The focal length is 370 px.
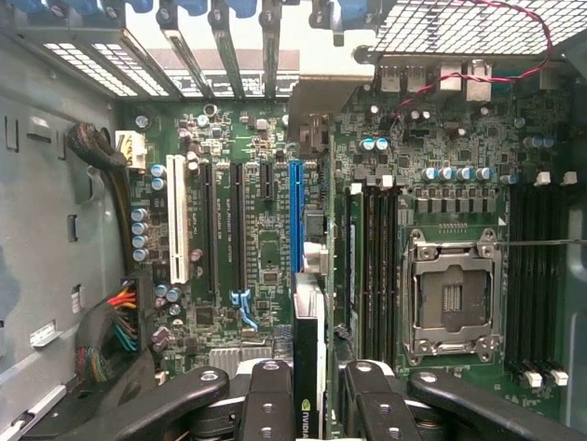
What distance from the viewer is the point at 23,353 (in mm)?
154

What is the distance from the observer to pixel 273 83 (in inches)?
8.81

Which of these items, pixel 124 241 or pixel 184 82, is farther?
pixel 124 241

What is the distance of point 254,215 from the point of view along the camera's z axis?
26.0 cm

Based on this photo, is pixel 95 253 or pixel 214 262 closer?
pixel 95 253

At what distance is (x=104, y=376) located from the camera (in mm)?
192

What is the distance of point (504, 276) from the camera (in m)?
0.273

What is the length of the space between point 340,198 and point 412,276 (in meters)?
0.078

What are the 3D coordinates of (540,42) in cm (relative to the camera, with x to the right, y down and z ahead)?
(14.3, -10.3, 21.0)

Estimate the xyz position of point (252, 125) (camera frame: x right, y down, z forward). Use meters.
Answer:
(-0.029, -0.066, 0.255)

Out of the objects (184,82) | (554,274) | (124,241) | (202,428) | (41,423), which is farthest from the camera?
(554,274)

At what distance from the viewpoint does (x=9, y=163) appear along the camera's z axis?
149 mm

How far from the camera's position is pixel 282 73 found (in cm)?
20.5

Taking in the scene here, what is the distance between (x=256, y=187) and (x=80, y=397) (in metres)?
0.157

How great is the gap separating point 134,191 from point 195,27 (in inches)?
5.44

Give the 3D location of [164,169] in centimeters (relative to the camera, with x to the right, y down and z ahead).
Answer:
(-8.8, -3.5, 25.0)

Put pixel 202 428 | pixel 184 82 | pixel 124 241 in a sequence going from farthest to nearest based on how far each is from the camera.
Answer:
pixel 124 241 > pixel 184 82 > pixel 202 428

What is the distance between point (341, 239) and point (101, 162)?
0.521 ft

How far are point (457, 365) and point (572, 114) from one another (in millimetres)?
205

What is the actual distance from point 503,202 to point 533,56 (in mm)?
99

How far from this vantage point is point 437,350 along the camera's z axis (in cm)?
26.9

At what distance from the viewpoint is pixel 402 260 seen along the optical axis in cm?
26.6
